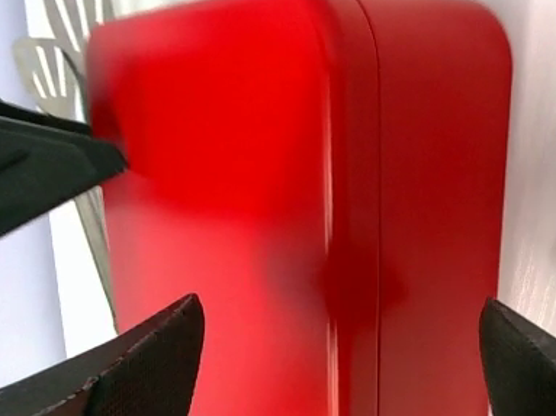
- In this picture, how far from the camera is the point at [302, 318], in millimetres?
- About 144 mm from the camera.
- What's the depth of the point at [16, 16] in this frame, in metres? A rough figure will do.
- Maybe 0.65 m.
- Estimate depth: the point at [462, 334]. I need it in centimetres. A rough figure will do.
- Its depth is about 16 cm.
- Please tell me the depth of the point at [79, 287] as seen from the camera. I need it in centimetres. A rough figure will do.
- Roughly 64 cm from the viewpoint.
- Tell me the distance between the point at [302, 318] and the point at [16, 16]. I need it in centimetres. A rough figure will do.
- They're about 63 cm apart.
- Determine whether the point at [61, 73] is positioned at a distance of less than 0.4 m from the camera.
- No
